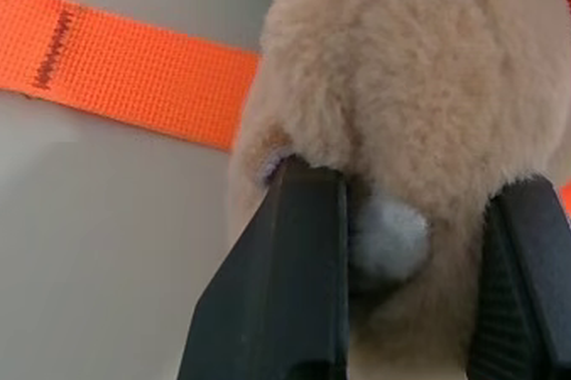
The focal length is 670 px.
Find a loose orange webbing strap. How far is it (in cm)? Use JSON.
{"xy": [95, 68], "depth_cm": 13.8}
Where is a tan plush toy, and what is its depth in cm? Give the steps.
Position in the image: (401, 81)
Edge pixels: (262, 51), (512, 182)
Apparent size = sqrt((512 - 262)^2 + (182 - 51)^2) = 282 px
Physical size: about 3.4 cm
Depth = focal length * physical size / apparent size = 670 * 3.4 / 282 = 8.1 cm
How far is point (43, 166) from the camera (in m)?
0.133
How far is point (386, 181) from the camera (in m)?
0.076
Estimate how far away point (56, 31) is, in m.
0.139
